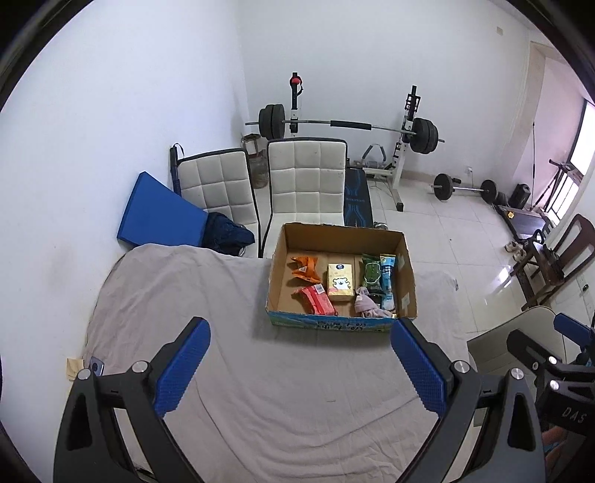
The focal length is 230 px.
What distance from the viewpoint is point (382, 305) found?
0.516m

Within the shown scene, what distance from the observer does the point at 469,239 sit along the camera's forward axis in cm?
158.4

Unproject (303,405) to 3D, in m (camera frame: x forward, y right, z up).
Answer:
(0.389, 0.006, -0.315)

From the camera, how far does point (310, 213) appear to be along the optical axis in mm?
1190

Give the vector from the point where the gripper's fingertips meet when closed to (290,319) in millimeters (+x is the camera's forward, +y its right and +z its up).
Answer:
(327, -20, -107)

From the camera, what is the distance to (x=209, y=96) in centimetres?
105.6

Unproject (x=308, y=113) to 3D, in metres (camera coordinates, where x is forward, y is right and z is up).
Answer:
(1.714, 0.072, 1.192)

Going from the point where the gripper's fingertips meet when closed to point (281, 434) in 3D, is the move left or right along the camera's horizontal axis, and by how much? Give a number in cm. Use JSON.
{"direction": "left", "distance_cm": 3.6}

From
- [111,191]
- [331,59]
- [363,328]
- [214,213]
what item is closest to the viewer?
[363,328]

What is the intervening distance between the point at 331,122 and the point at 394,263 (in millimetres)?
1352

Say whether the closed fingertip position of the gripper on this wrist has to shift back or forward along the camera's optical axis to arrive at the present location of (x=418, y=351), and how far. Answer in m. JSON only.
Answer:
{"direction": "back", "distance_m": 0.048}

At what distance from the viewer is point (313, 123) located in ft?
5.670

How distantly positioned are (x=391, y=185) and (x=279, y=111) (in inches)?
47.11

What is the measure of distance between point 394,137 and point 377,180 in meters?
0.479

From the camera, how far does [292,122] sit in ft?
5.046

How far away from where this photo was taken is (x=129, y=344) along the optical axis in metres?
0.437

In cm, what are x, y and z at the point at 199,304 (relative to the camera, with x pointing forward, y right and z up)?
(53.5, -25.8, -13.7)

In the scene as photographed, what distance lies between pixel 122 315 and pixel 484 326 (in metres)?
1.889

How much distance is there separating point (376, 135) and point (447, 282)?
1.655 meters

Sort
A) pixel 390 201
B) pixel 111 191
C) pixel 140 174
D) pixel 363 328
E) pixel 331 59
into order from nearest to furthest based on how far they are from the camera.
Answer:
1. pixel 363 328
2. pixel 111 191
3. pixel 140 174
4. pixel 331 59
5. pixel 390 201

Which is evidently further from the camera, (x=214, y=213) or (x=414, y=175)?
(x=414, y=175)

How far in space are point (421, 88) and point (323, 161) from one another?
1.404 m

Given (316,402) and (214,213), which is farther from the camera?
(214,213)

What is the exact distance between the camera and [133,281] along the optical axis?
0.556 metres

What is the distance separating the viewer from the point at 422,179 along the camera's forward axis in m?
2.085

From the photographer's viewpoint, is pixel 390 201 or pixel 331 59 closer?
pixel 331 59

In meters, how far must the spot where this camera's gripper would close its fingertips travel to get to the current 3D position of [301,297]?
0.430
